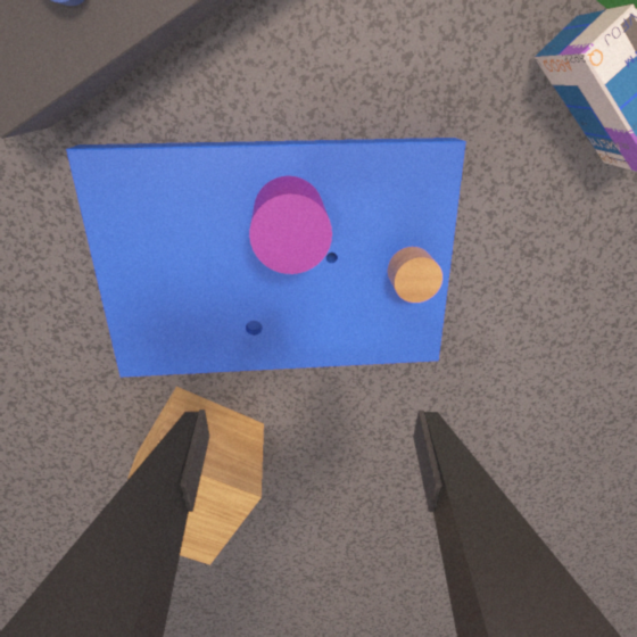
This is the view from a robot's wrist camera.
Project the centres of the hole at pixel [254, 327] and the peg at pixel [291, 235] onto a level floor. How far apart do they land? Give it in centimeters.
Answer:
6
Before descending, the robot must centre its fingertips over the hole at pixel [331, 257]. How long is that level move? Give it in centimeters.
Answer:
2
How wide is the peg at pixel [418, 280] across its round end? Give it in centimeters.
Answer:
2
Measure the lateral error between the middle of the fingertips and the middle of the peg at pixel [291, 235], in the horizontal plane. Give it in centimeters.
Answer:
3
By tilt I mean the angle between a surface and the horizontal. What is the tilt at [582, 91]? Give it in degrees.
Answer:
90
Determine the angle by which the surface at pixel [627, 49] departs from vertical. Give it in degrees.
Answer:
90
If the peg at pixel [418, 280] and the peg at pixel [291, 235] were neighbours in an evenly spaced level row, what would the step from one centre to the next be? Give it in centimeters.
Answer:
6
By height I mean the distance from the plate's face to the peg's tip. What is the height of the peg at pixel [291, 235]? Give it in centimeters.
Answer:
3
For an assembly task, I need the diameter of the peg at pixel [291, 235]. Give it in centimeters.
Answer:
3
